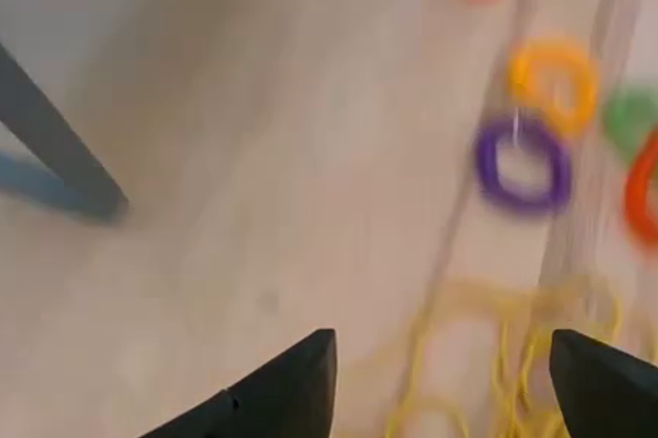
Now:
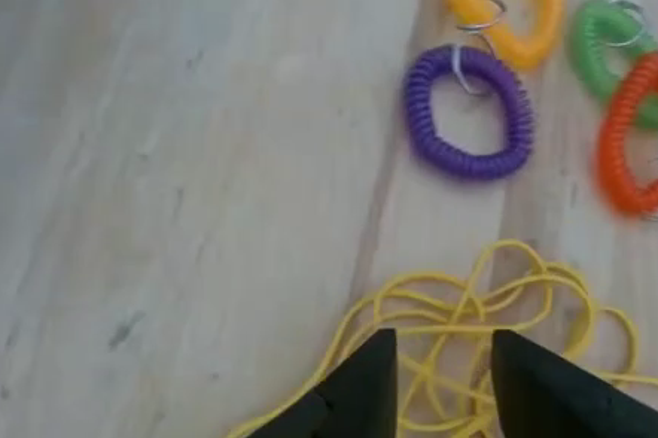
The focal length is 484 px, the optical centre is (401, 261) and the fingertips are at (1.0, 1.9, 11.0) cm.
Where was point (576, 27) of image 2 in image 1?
[611, 104]
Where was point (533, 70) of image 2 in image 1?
[576, 133]
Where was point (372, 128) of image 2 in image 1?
[449, 173]
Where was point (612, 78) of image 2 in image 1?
[638, 140]
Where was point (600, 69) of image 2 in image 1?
[629, 133]
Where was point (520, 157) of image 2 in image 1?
[564, 195]
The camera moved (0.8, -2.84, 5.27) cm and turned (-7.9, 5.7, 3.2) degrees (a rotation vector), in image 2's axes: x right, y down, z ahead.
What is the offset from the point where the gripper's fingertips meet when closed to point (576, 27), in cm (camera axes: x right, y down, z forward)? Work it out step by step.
Match in image 1: (611, 104)
Lens distortion: small
Without the rotation = (611, 104) rotated by (7.9, -5.7, -3.2) degrees = (555, 23)
Parallax in x = 555 − 576 = -21 px
Pixels from centre = 555 − 401 = 154 px
Depth = (focal length × move right − pixels from centre × move ahead) / parallax = (484 × 0.8 − 154 × 5.27) / (-21) = (387.2 − 811.58) / (-21) = -424.38 / (-21) = 20.2 cm
Right of the camera ≈ 7.4 cm
Down from the camera ≈ -9.9 cm
From the fingertips = (right, down, depth) − fingertips = (7.4, -9.9, 20.2) − (1.0, 1.9, 11.0) = (6.4, -11.8, 9.2) cm
If I closed now, would that point be between the fingertips? no
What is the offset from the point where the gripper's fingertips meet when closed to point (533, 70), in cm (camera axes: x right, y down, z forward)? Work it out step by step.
Match in image 1: (576, 133)
Lens distortion: small
Without the rotation = (576, 133) rotated by (7.9, -5.7, -3.2) degrees = (521, 55)
Parallax in y = 55 − 70 = -15 px
Pixels from centre = 55 − 261 = -206 px
Depth = (focal length × move down − pixels from centre × move ahead) / parallax = (484 × (-2.84) − (-206) × 5.27) / (-15) = (-1374.56 − (-1085.62)) / (-15) = -288.94 / (-15) = 19.3 cm
Right of the camera = (x − centre x) × depth / focal length = (533 − 401) × 19.3 / 484 = 5.3 cm
Down from the camera = (y − centre y) × depth / focal length = (70 − 261) × 19.3 / 484 = -7.6 cm
From the fingertips = (right, down, depth) − fingertips = (5.3, -7.6, 19.3) − (1.0, 1.9, 11.0) = (4.3, -9.5, 8.3) cm
If I closed now, would that point be between the fingertips? no
